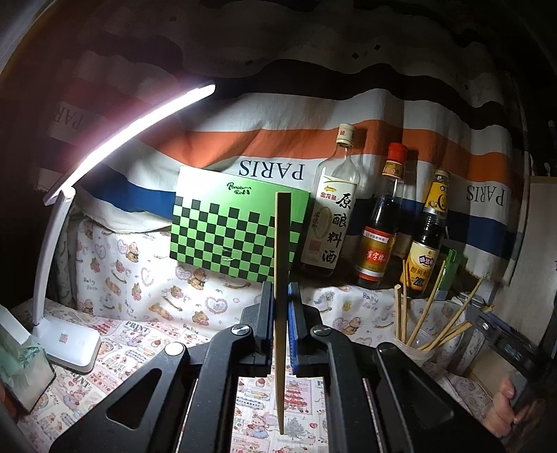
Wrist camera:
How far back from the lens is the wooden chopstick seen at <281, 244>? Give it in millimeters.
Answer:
90 mm.
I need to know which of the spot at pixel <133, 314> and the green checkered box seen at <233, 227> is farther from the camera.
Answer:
It would be the spot at pixel <133, 314>.
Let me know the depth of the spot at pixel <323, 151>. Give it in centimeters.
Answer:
About 38.3 cm.
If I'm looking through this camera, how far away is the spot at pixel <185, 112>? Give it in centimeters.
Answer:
It's roughly 30.0 cm from the lens.
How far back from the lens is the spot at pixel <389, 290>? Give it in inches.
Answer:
Roughly 13.6 in.
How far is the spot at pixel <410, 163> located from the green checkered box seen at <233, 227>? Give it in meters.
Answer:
That's roughly 0.341 m.
